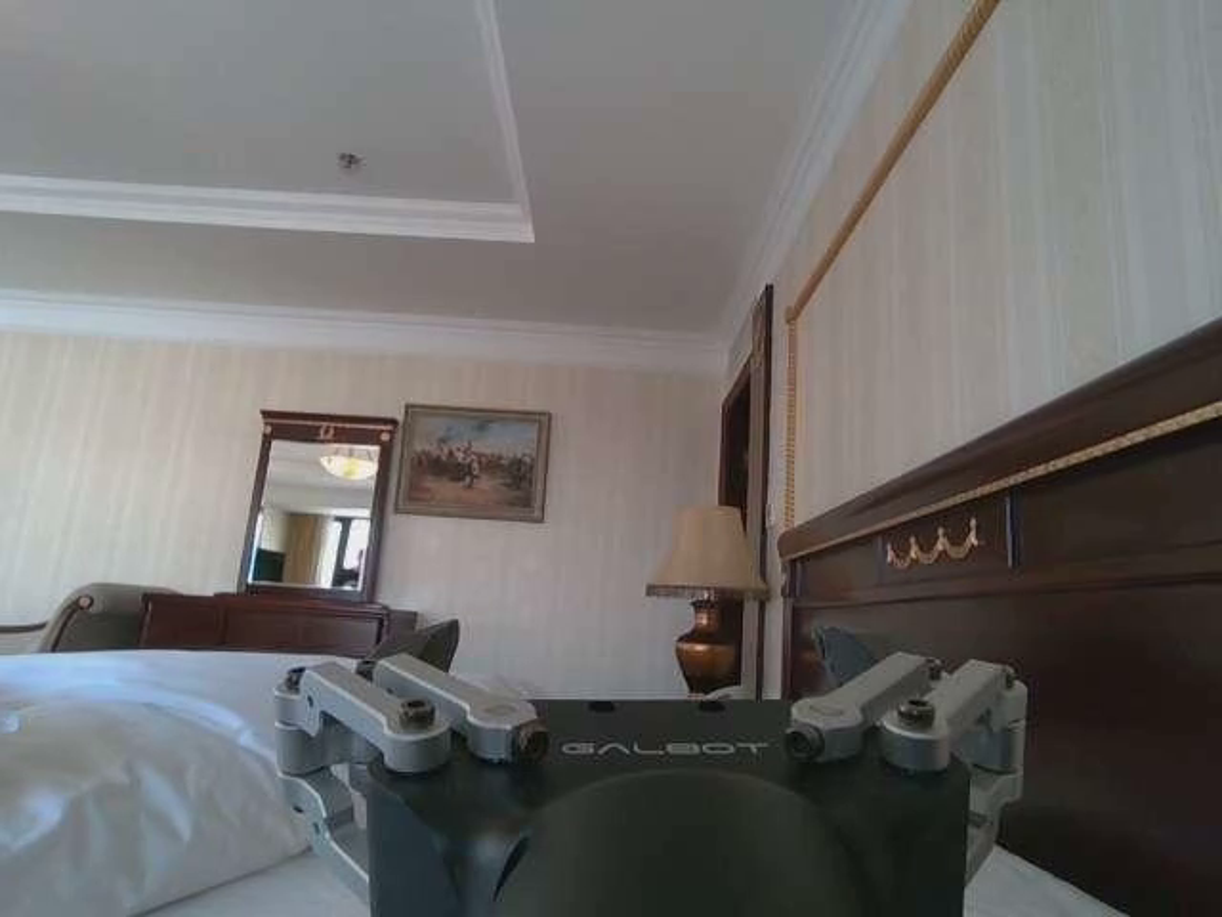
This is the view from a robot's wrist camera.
Question: between the headboard at [1054, 549] and the framed painting which is further from camera
Answer: the framed painting

Question: between the pillow at [142, 801] and the lamp at [711, 568] which is further from camera
Answer: the lamp

